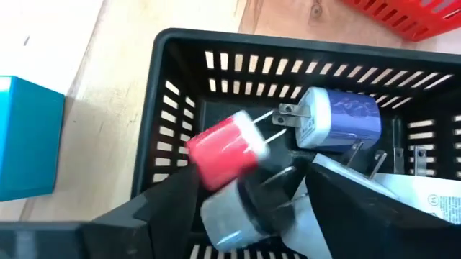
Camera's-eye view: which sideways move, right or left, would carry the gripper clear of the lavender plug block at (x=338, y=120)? Left.
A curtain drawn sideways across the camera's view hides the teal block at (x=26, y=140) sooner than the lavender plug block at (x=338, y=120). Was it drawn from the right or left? Left.
